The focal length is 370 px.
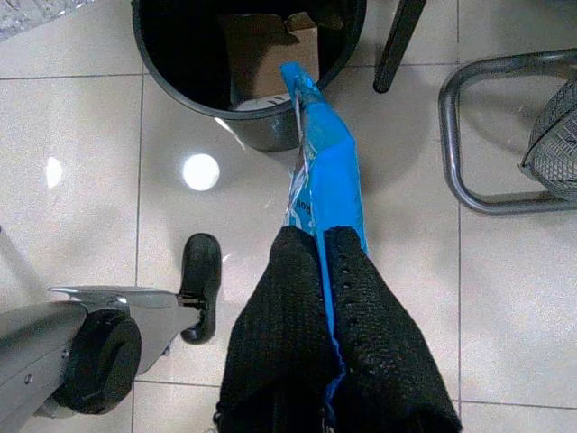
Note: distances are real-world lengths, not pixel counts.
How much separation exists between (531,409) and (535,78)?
54.9 centimetres

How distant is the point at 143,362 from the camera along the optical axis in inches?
14.85

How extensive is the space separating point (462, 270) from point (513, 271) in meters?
0.08

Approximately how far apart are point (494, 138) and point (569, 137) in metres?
0.32

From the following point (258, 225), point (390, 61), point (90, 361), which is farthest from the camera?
point (258, 225)

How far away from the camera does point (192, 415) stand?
2.073 feet

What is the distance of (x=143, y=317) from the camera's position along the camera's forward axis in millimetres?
380

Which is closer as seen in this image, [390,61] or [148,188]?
[390,61]

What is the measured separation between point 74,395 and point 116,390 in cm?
3.6

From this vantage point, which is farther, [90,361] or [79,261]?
[79,261]

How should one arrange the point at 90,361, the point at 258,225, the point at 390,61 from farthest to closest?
1. the point at 258,225
2. the point at 390,61
3. the point at 90,361

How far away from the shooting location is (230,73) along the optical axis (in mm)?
601

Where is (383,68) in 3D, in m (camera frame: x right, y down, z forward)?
(0.145, -0.226, 0.556)

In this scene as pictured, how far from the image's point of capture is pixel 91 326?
29.7 centimetres

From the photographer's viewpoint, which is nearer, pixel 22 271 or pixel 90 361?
pixel 90 361

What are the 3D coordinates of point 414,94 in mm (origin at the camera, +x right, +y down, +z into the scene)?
(215, -208, 622)

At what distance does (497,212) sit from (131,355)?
560 millimetres

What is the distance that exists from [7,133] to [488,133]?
0.88 m

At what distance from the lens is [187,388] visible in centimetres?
63.6

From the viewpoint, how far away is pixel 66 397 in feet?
0.92

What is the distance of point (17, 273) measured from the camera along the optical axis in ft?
2.21

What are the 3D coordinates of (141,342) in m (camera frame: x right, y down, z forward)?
(-0.143, 0.123, 0.346)

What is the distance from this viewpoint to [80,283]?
26.05 inches
